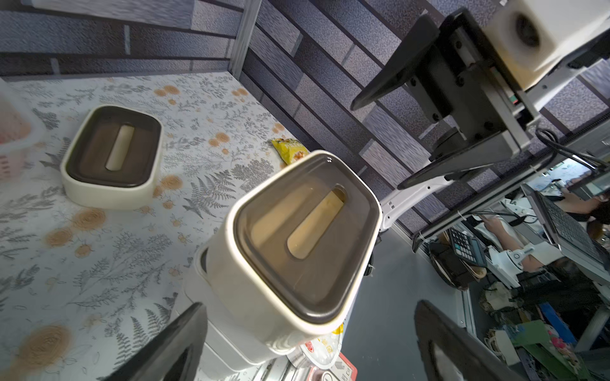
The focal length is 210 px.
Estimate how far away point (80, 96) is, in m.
0.477
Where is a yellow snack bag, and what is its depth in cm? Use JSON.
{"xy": [291, 150], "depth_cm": 71.0}
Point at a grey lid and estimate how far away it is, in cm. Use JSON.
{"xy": [306, 225], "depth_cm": 19.0}
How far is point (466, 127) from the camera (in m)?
0.190
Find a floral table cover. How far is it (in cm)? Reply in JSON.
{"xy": [94, 267], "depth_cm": 33.0}
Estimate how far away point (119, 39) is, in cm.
55.3
